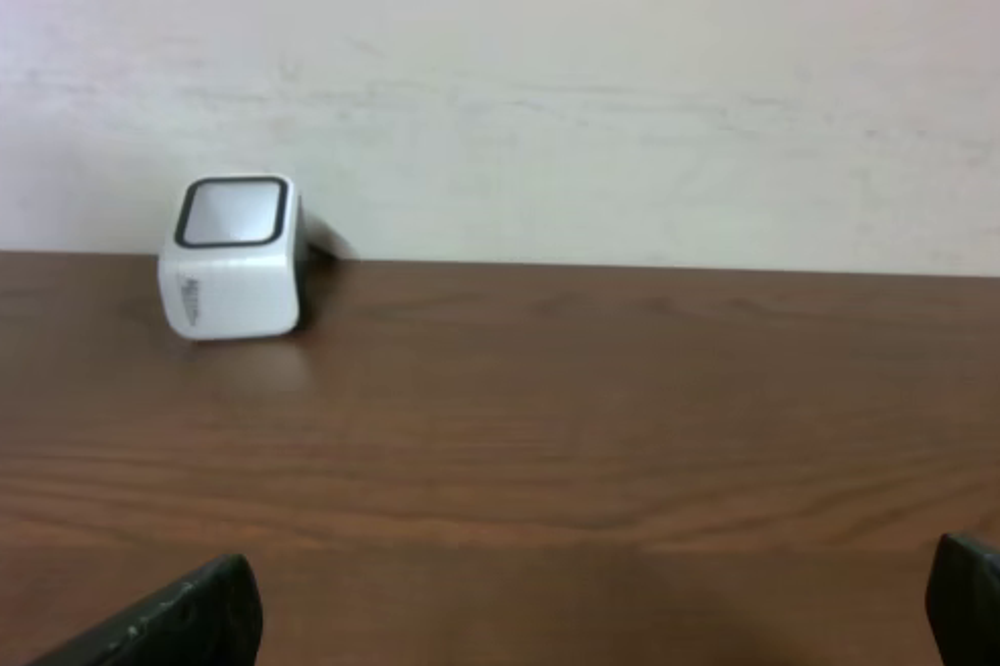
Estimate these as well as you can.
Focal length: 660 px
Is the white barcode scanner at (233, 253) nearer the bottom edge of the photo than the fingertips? no
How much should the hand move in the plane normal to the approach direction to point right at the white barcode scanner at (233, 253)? left by 24.3 cm and down by 4.7 cm
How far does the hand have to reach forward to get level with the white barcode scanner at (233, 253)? 36.9 cm
